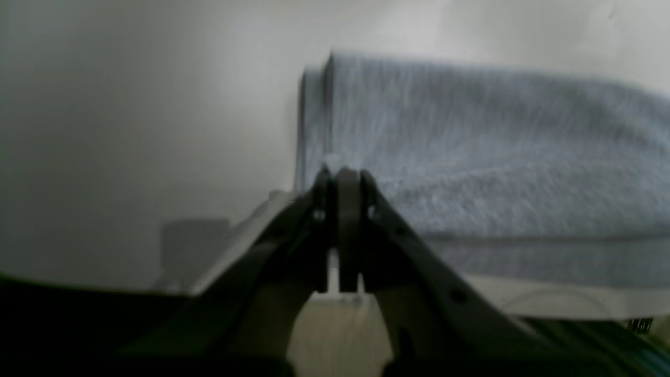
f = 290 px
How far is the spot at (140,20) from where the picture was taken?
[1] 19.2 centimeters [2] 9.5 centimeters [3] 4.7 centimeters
1
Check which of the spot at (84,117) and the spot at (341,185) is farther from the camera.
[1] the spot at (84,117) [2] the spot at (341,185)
1
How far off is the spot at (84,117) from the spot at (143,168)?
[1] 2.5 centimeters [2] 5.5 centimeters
2
